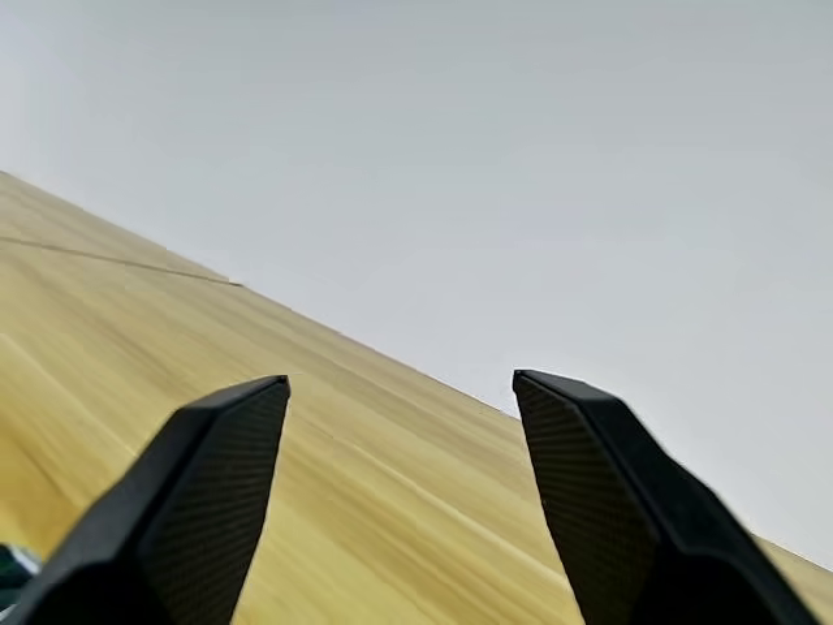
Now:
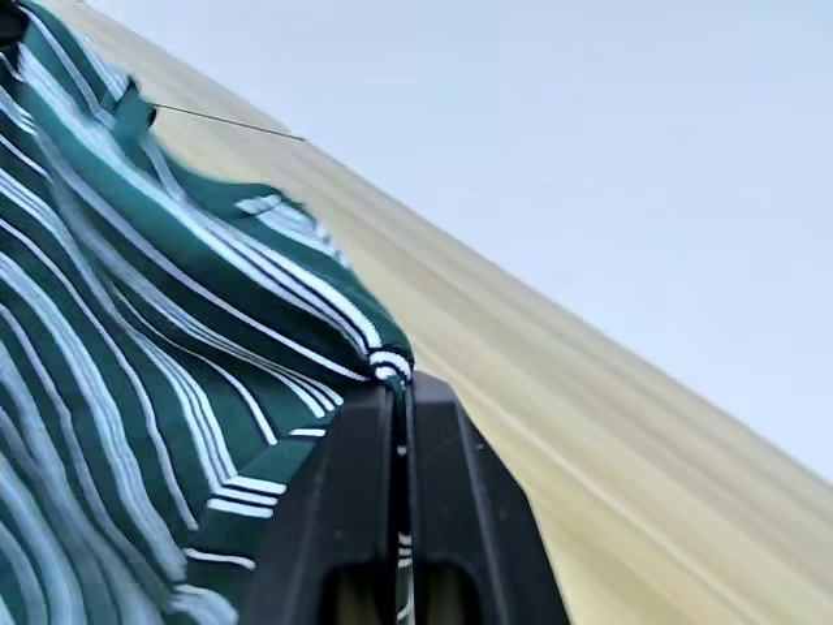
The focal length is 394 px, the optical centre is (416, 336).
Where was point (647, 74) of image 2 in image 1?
[565, 200]
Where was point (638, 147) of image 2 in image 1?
[571, 259]
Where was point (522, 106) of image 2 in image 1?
[457, 234]
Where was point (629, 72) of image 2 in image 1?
[548, 199]
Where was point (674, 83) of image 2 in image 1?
[591, 205]
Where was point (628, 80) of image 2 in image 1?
[549, 205]
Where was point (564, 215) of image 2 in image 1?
[514, 326]
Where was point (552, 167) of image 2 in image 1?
[494, 283]
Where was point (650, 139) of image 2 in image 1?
[580, 252]
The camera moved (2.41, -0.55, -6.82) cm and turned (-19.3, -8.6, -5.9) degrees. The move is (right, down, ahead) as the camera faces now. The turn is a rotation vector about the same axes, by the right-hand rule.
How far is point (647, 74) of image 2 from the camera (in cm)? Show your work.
In image 1: (565, 200)
Lens distortion: small
With the camera's turn undone = (565, 200) rotated by (19.3, 8.6, 5.9) degrees = (704, 29)
Disparity in x = 704 - 647 = 57 px
Pixels from centre = 704 - 416 = 288 px
Depth = (focal length * move right - pixels from centre * move ahead) / disparity = (394 * 2.41 - 288 * (-6.82)) / 57 = (949.54 - (-1964.16)) / 57 = 2913.7 / 57 = 51.1 cm
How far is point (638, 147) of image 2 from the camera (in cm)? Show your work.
In image 1: (571, 259)
Lens distortion: small
With the camera's turn undone = (571, 259) rotated by (19.3, 8.6, 5.9) degrees = (689, 116)
Disparity in x = 689 - 638 = 51 px
Pixels from centre = 689 - 416 = 273 px
Depth = (focal length * move right - pixels from centre * move ahead) / disparity = (394 * 2.41 - 273 * (-6.82)) / 51 = (949.54 - (-1861.86)) / 51 = 2811.4 / 51 = 55.1 cm
